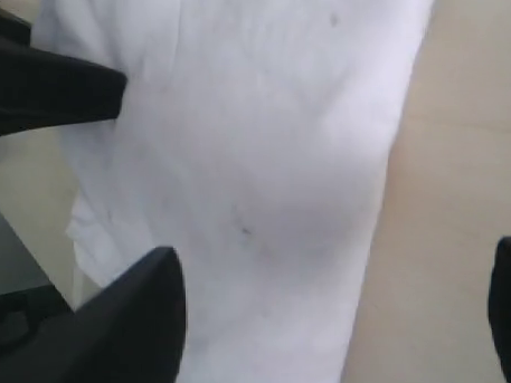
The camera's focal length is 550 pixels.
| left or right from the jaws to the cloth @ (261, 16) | left |
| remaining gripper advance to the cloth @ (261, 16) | 0.099 m |
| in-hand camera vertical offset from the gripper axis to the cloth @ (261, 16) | up by 0.045 m |
